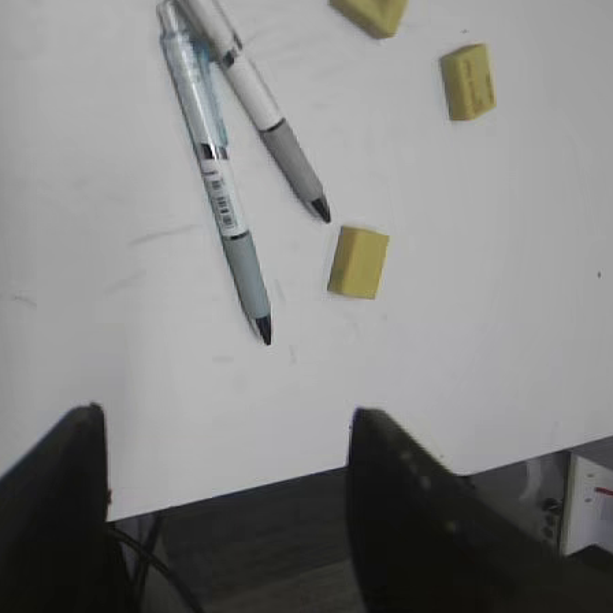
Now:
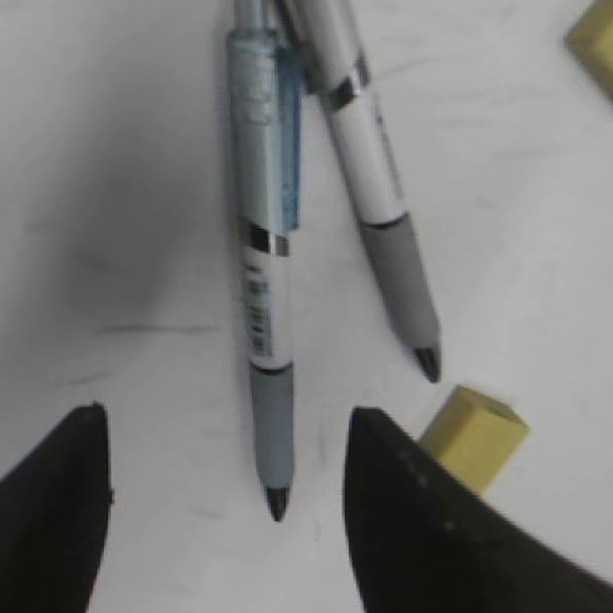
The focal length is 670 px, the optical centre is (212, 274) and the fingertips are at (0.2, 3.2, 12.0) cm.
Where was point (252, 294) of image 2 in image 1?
[215, 190]
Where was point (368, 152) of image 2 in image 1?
[254, 85]
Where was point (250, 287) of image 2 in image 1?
[212, 185]
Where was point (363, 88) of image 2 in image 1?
[240, 50]
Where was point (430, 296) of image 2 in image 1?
[310, 164]
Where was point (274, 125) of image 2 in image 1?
[199, 81]
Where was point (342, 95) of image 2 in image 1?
[229, 58]
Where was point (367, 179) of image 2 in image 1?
[258, 102]
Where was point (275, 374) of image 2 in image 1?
[241, 237]
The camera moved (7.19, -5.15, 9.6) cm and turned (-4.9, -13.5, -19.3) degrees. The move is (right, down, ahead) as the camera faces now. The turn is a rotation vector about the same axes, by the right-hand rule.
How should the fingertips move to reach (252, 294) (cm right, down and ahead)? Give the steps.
Same point in image 1: (215, 190)
Lens distortion: small
With the camera's turn undone = (215, 190) rotated by (4.9, 13.5, 19.3) degrees = (414, 161)
Disparity in x = 414 − 252 = 162 px
Pixels from centre = 414 − 212 = 202 px
Depth = (focal length × move right − pixels from centre × move ahead) / disparity = (670 × 7.19 − 202 × 9.6) / 162 = (4817.3 − 1939.2) / 162 = 2878.1 / 162 = 17.8 cm
Right of the camera = (x − centre x) × depth / focal length = (252 − 212) × 17.8 / 670 = 1.1 cm
Down from the camera = (y − centre y) × depth / focal length = (294 − 274) × 17.8 / 670 = 0.5 cm
From the fingertips = (right, down, depth) − fingertips = (1.1, 0.5, 17.8) − (0.2, 3.2, 12.0) = (0.9, -2.7, 5.8) cm
Between the fingers? no
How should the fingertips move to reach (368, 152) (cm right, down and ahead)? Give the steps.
Same point in image 1: (254, 85)
Lens distortion: small
With the camera's turn undone = (254, 85) rotated by (4.9, 13.5, 19.3) degrees = (496, 64)
Disparity in x = 496 − 368 = 128 px
Pixels from centre = 496 − 212 = 284 px
Depth = (focal length × move right − pixels from centre × move ahead) / disparity = (670 × 7.19 − 284 × 9.6) / 128 = (4817.3 − 2726.4) / 128 = 2090.9 / 128 = 16.3 cm
Right of the camera = (x − centre x) × depth / focal length = (368 − 212) × 16.3 / 670 = 3.8 cm
Down from the camera = (y − centre y) × depth / focal length = (152 − 274) × 16.3 / 670 = -3.0 cm
From the fingertips = (right, down, depth) − fingertips = (3.8, -3.0, 16.3) − (0.2, 3.2, 12.0) = (3.6, -6.2, 4.3) cm
Between the fingers? no
